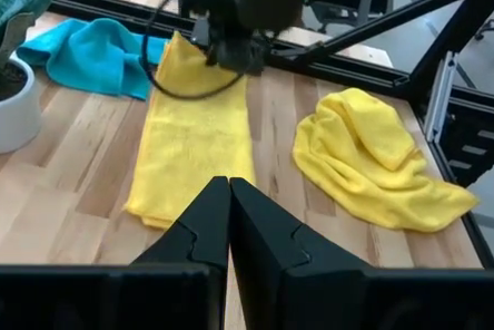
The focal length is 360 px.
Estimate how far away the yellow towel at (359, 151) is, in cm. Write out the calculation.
Real span ≈ 22.1 cm
Endpoints: (316, 108), (437, 230)
Span in the image = √((437 − 316)² + (230 − 108)²) = 172 px
Distance = focal length × real span / span in the image = 360 × 22.1 / 172 = 46.3 cm
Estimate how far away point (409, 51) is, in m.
2.492
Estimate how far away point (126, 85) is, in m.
0.542
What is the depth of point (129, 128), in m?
0.490
